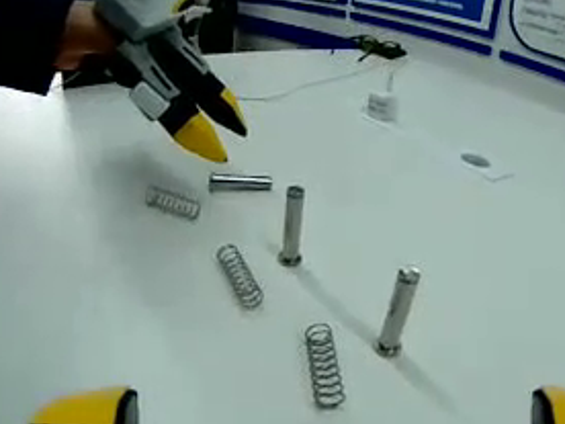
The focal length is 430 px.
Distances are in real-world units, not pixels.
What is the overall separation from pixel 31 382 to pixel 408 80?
2.952 feet

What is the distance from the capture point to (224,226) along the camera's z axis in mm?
344

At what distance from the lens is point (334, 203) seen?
38.9 cm

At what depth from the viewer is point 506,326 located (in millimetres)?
255

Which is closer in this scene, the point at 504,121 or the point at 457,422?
the point at 457,422

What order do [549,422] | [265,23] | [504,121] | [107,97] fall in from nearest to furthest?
[549,422], [107,97], [504,121], [265,23]

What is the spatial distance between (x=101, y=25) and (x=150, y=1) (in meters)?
0.053

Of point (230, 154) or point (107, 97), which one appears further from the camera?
point (107, 97)

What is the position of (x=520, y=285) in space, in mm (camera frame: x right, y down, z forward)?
(182, 59, 294)

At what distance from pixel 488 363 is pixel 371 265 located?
11.4cm

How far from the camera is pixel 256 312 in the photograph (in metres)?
0.262

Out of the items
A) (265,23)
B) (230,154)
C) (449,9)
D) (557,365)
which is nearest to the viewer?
(557,365)

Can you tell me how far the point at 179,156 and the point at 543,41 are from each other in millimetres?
2108

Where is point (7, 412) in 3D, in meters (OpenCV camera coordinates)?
(-0.146, 0.104, 0.173)

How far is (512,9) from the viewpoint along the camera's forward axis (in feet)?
6.114

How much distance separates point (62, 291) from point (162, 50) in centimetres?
22.0

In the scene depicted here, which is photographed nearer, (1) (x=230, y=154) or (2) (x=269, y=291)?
(2) (x=269, y=291)

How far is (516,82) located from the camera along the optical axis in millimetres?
1997

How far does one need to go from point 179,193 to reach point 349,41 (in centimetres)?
292.8

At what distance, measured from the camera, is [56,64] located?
330 mm

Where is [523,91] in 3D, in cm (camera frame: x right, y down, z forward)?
(127.0, -64.4, 198.0)

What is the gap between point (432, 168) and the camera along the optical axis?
475mm

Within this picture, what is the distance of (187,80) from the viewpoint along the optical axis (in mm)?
368
